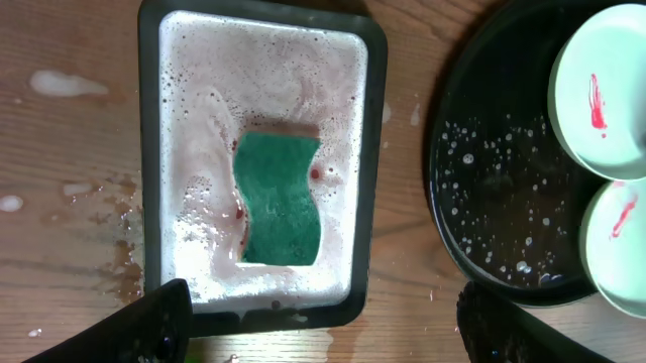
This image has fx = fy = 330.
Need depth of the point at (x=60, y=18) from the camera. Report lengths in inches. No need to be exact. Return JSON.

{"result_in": 10}

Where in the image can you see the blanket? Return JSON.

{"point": null}

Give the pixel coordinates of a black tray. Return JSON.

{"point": [495, 192]}

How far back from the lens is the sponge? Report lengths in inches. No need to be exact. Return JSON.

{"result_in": 11}

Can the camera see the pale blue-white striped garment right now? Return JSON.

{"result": false}

